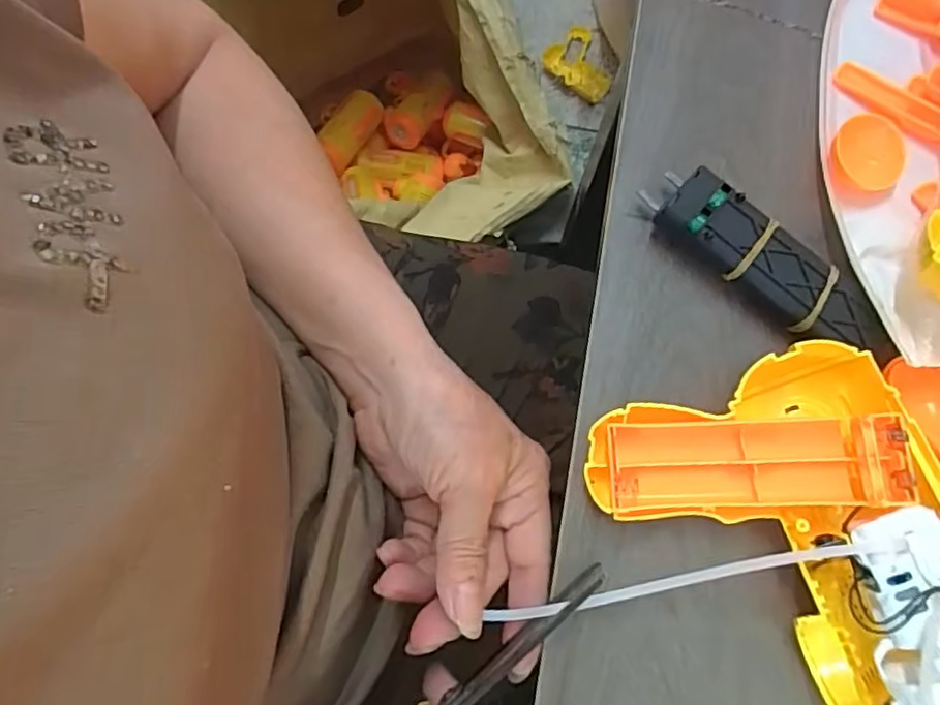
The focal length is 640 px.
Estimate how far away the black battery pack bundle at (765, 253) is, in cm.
28.7
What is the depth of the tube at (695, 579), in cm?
24.0
